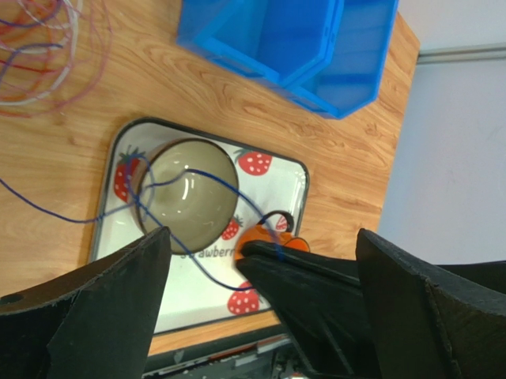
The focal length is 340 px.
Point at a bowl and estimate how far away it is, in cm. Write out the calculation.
Pixel: (190, 204)
Opposite edges: (159, 220), (226, 153)
Size in pixels = √((226 - 159)² + (220 - 153)²) = 95 px
Actual size ≈ 11.3 cm
Depth = focal length × actual size / size in pixels = 340 × 11.3 / 95 = 40.4 cm
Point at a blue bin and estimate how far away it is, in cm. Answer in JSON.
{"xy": [266, 39], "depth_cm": 47.5}
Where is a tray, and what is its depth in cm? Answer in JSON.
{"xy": [198, 303], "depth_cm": 49.1}
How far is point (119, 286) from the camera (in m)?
0.096
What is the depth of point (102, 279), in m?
0.086
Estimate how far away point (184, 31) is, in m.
0.371
